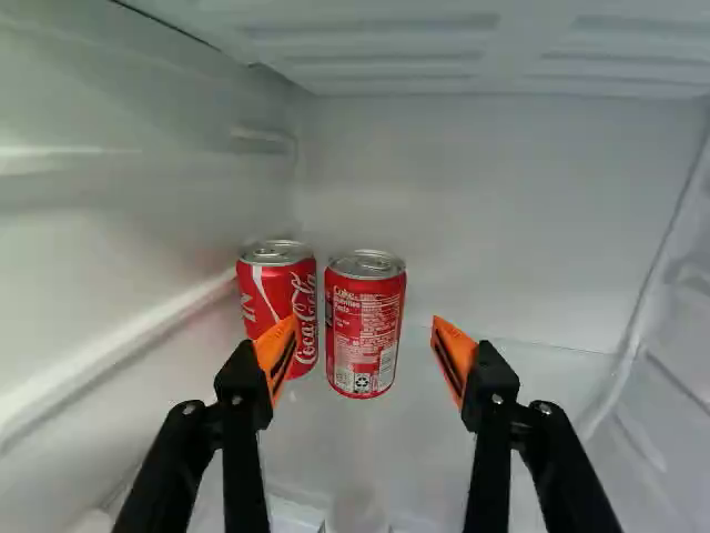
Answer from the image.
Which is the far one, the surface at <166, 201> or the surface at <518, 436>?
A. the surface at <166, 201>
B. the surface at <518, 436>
A. the surface at <166, 201>
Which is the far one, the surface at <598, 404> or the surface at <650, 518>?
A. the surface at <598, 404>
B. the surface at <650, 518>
A. the surface at <598, 404>
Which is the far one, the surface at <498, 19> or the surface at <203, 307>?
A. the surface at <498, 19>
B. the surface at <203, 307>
B. the surface at <203, 307>
